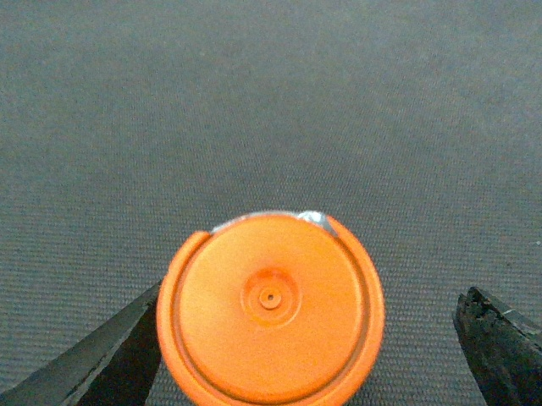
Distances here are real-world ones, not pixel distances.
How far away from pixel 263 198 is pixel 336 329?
0.115 metres

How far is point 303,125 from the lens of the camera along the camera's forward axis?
20.8cm

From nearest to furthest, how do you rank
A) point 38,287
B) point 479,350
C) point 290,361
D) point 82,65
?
point 290,361, point 479,350, point 38,287, point 82,65

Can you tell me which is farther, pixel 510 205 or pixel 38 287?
pixel 510 205

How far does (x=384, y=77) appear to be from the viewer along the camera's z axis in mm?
239

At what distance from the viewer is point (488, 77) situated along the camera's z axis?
24.1cm

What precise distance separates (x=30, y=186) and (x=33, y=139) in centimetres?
3.8

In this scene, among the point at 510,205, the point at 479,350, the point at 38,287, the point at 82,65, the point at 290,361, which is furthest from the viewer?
the point at 82,65

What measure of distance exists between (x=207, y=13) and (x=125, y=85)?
0.112 meters

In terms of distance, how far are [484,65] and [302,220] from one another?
253 mm

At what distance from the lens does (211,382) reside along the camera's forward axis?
0.213ft

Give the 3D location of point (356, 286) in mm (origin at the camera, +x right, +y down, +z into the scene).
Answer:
(16, 16, 70)

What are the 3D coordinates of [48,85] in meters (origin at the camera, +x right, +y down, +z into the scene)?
(-0.157, -0.087, 0.231)

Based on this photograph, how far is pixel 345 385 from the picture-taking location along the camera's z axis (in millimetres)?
64

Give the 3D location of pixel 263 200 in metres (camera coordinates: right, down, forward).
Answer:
(-0.007, -0.006, 0.176)

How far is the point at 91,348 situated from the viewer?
69 mm

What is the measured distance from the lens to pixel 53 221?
16.9cm

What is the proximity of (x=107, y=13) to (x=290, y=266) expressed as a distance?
1.053ft

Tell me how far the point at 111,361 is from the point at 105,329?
0.035ft

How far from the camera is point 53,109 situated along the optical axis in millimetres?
217

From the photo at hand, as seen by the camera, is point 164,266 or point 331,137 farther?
point 331,137

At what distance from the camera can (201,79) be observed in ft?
0.772

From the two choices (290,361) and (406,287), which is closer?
(290,361)
